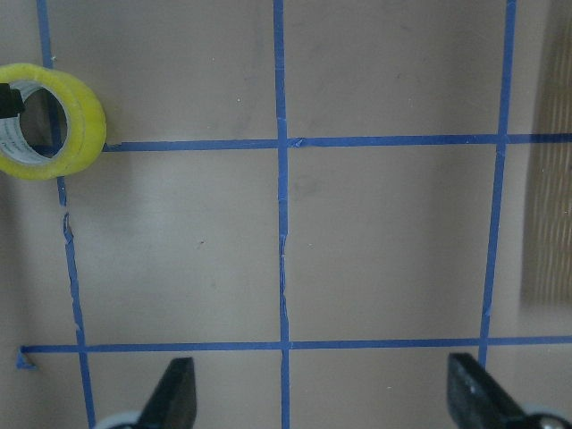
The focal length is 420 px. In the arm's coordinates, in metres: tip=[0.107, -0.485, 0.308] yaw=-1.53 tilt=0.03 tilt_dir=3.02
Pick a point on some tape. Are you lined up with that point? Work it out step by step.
Tape: at (21, 161)
Going straight down, the gripper lands at: (300, 226)
Offset right in the picture ~ -0.279 m
Offset up in the picture ~ 0.081 m
Picture right, in the arm's axes = (cos(yaw), sin(yaw)) = (cos(-1.53), sin(-1.53)) = (0.041, -0.999)
Picture up, in the arm's axes = (-sin(yaw), cos(yaw)) = (0.999, 0.041)
Move = offset right * picture right + offset up * picture up = -0.279 * (0.041, -0.999) + 0.081 * (0.999, 0.041) = (0.069, 0.282) m
New position = tip + move = (0.107, -0.485) + (0.069, 0.282) = (0.176, -0.203) m
Distance to move = sqrt(0.069**2 + 0.282**2) = 0.290 m
Lined up (within 0.02 m)? 0.290 >= 0.02, so no
